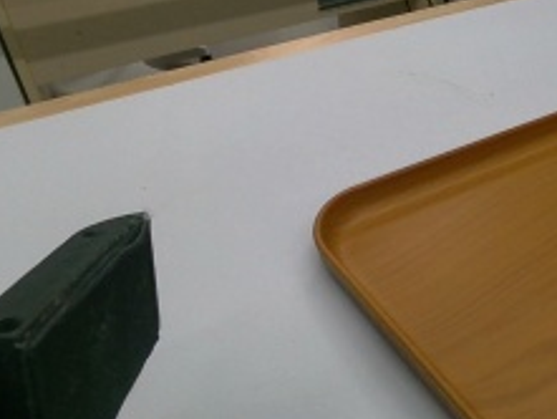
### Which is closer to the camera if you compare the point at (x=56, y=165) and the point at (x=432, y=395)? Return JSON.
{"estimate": "point at (x=432, y=395)"}

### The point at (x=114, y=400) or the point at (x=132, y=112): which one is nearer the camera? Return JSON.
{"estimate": "point at (x=114, y=400)"}

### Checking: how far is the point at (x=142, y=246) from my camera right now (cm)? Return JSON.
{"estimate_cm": 9.5}

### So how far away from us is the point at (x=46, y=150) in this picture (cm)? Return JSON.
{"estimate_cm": 34.4}

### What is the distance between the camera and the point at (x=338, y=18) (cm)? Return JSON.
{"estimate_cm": 152.1}

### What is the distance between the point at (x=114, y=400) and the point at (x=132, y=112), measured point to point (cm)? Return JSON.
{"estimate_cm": 31.6}

